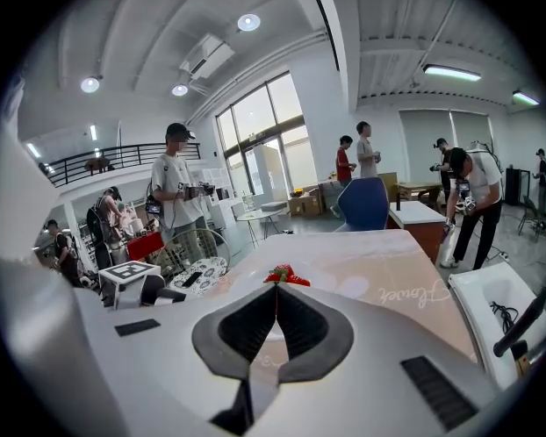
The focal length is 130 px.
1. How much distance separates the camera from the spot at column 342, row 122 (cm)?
Roughly 263.4 cm from the viewpoint.
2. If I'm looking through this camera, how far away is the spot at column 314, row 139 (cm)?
About 314.1 cm from the camera.
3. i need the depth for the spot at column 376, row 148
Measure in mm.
2470 mm.
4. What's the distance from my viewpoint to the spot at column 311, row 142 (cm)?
322.1 cm.
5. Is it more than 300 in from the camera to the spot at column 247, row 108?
No
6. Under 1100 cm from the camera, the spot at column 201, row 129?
Yes
